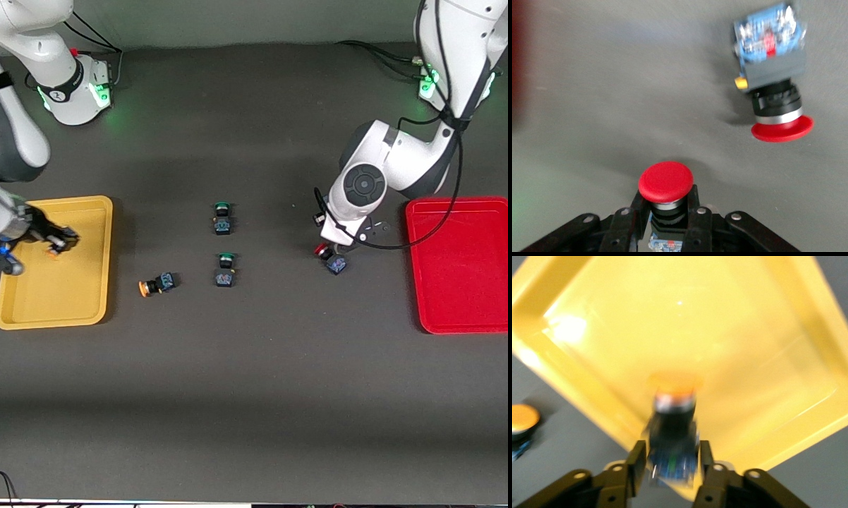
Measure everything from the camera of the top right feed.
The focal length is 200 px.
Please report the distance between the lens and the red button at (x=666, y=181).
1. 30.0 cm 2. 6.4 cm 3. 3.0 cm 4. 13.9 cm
4. 13.9 cm
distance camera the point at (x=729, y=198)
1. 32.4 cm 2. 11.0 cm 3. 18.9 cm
3. 18.9 cm
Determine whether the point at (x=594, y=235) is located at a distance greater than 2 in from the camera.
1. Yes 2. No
1. Yes
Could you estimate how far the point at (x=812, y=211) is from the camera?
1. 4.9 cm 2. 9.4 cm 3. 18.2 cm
3. 18.2 cm
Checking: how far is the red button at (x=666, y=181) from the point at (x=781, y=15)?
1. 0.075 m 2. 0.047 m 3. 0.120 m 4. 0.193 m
3. 0.120 m
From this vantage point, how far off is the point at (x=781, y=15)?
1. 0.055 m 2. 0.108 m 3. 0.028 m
2. 0.108 m
